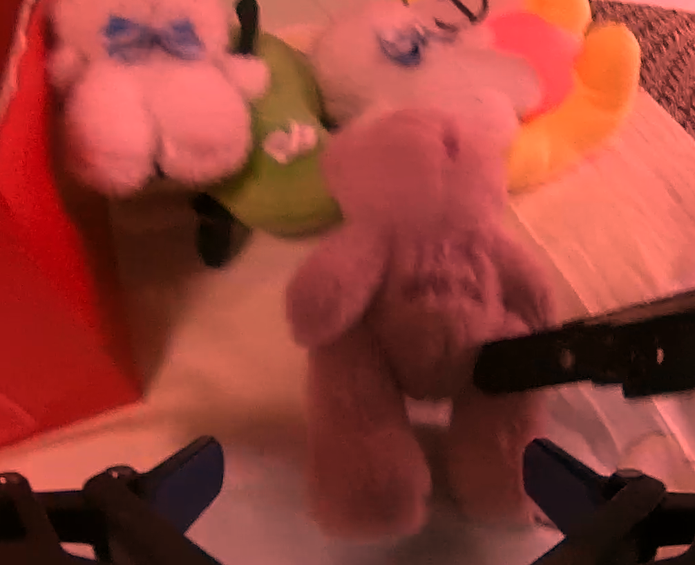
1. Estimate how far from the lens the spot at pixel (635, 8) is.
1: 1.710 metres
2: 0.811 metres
2
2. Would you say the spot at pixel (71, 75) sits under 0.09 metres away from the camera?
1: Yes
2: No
2
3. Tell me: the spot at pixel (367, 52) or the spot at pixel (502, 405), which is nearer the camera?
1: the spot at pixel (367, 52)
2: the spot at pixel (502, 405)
2
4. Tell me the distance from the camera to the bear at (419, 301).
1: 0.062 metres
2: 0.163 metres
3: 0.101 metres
2
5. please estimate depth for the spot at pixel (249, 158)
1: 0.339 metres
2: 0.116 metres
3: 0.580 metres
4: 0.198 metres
4
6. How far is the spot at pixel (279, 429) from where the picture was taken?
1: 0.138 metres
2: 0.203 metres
2
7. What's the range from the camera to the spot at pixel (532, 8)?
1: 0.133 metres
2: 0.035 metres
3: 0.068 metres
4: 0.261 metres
4
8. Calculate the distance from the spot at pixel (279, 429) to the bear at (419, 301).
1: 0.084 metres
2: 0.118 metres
1
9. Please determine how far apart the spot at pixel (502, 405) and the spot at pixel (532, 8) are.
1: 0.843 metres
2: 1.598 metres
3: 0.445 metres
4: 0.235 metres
4
